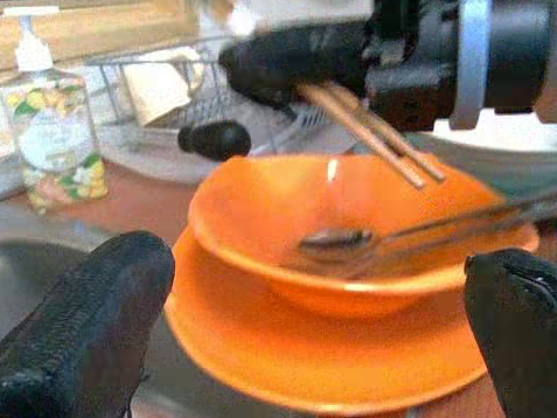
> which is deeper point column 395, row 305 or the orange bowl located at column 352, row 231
The orange bowl located at column 352, row 231.
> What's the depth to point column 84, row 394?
Roughly 6.2 cm.
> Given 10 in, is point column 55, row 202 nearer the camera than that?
No
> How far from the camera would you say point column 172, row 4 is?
Depth: 76.7 cm.
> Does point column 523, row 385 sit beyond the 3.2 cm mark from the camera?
Yes
